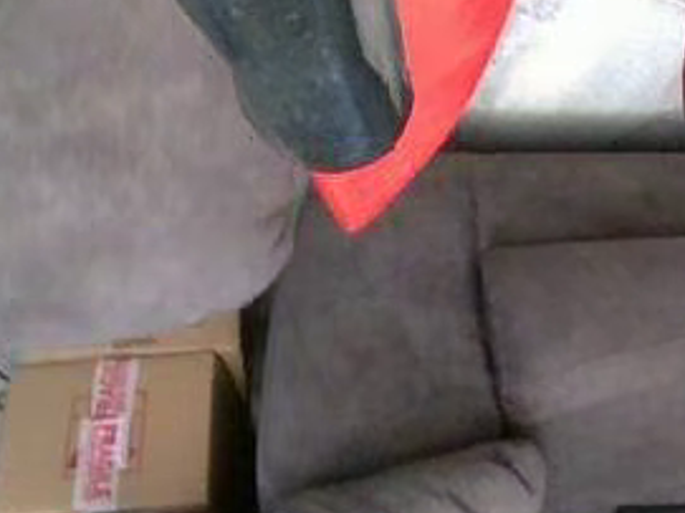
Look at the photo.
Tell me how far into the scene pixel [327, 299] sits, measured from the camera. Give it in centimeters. 102.9cm
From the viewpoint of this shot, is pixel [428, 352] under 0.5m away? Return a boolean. false
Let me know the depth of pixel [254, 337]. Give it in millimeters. 1255mm
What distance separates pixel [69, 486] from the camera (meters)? 1.126m
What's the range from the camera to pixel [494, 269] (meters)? 1.046m
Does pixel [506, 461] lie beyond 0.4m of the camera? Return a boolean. true
